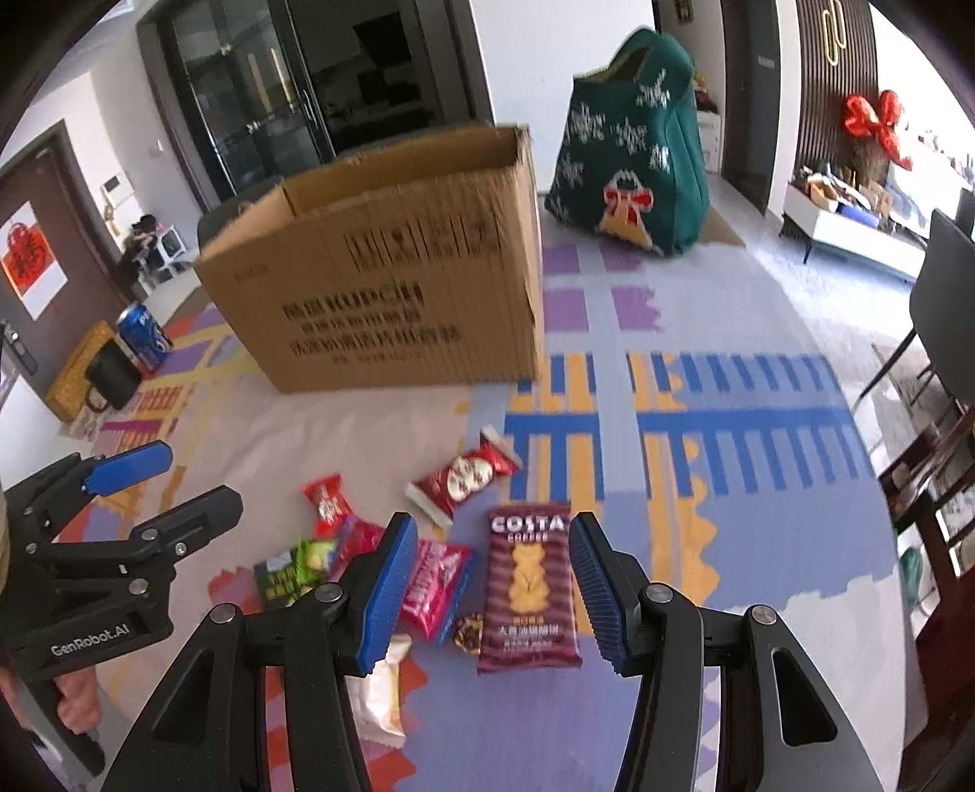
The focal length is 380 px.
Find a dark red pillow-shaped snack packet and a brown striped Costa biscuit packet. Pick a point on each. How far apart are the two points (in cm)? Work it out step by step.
Dark red pillow-shaped snack packet: at (438, 493), depth ≈ 20.4 cm
Brown striped Costa biscuit packet: at (529, 619), depth ≈ 15.2 cm
Offset across the image ≈ 6.8 cm
Depth offset = 20.4 − 15.2 = 5.2 cm
Straight-line distance = √(offset across the image² + depth offset²) = √(6.8² + 5.2²) = 8.6 cm
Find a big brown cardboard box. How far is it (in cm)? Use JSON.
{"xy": [394, 265], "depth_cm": 18.5}
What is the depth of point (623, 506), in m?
0.199
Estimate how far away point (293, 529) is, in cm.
22.1
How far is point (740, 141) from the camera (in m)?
1.951
